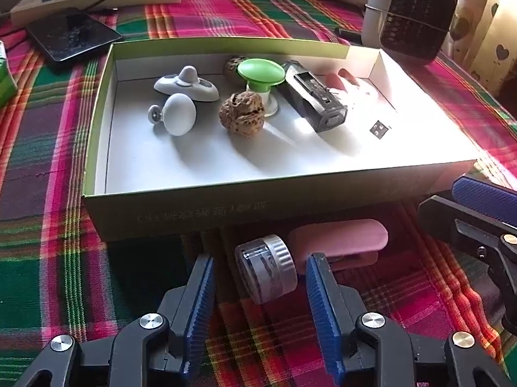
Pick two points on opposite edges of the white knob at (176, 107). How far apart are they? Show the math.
True span ≈ 2.3 cm
Edge pixels: (164, 127), (185, 95)
Span in pixels = √((185 - 164)² + (127 - 95)²) = 38 px
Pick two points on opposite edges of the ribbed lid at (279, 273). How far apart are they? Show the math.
True span ≈ 2.5 cm
Edge pixels: (278, 236), (281, 296)
Span in pixels = √((281 - 278)² + (296 - 236)²) = 60 px
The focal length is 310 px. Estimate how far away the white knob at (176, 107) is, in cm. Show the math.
Distance = focal length × true span / span in pixels = 310 × 2.3 / 38 = 18.8 cm
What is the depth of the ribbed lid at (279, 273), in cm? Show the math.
Distance = focal length × true span / span in pixels = 310 × 2.5 / 60 = 12.9 cm
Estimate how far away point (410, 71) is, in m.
0.34
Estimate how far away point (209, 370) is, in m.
0.11
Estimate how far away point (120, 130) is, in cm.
18.3
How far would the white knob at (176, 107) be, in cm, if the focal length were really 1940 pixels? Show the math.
Distance = focal length × true span / span in pixels = 1940 × 2.3 / 38 = 117.4 cm
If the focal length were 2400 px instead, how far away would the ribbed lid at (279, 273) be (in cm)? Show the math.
Distance = focal length × true span / span in pixels = 2400 × 2.5 / 60 = 100.0 cm
